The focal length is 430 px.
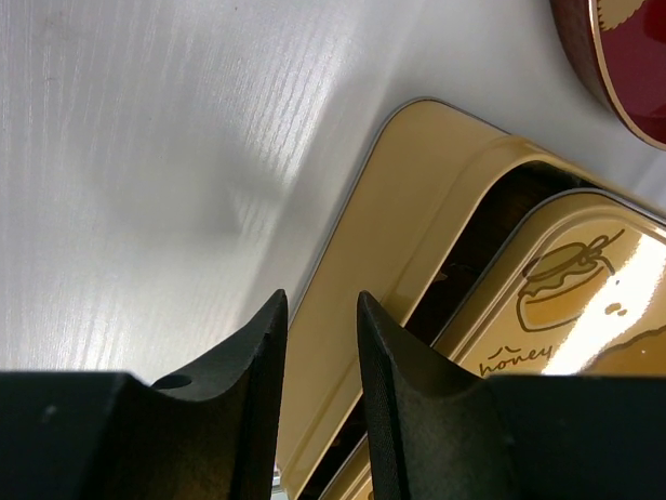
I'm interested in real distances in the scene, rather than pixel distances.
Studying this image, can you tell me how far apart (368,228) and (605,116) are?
0.481 feet

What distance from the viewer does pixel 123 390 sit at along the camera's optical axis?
34mm

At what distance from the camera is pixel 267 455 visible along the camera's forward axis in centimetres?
9.3

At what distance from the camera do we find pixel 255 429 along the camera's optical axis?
0.078m

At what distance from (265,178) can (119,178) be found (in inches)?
1.86

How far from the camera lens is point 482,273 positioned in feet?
0.441

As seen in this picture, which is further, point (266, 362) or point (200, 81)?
point (200, 81)

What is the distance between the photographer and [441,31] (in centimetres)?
15.0

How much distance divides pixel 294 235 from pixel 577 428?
0.144 meters

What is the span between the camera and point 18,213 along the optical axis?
0.125 m

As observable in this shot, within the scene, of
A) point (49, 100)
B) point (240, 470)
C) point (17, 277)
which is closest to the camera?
point (240, 470)

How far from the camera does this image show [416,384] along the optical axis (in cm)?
7.3

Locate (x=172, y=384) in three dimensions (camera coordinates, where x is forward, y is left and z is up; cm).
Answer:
(7.2, 2.7, -2.3)

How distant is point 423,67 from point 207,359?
12.6 cm

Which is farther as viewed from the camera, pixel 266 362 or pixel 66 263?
pixel 66 263

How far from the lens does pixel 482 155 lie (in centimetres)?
12.4

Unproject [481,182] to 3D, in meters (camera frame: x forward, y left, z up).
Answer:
(0.121, -0.043, 0.019)

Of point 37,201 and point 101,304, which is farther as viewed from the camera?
point 101,304

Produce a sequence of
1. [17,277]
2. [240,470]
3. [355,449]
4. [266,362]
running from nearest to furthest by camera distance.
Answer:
[240,470] < [266,362] < [17,277] < [355,449]

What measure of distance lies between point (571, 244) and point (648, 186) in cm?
18.1

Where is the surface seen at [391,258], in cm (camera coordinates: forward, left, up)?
(14.5, -2.0, -0.3)

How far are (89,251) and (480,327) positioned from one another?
130 mm

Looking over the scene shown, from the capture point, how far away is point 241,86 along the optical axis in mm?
132
